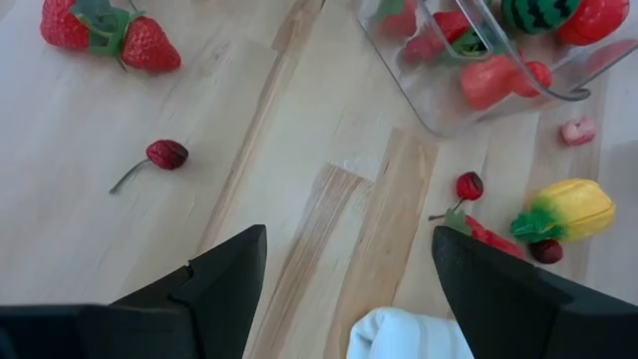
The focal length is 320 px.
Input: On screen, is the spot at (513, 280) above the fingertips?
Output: no
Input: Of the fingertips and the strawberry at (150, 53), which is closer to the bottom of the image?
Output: the fingertips
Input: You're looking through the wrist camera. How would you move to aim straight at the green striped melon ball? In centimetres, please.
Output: right: 17.7 cm, up: 9.7 cm
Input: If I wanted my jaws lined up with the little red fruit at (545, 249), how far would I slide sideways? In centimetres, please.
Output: right: 17.0 cm
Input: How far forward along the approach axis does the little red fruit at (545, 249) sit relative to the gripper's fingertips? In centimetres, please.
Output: 12.8 cm
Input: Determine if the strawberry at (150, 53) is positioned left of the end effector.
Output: yes
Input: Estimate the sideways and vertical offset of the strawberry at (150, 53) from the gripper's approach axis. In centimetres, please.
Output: left: 11.6 cm, up: 6.3 cm
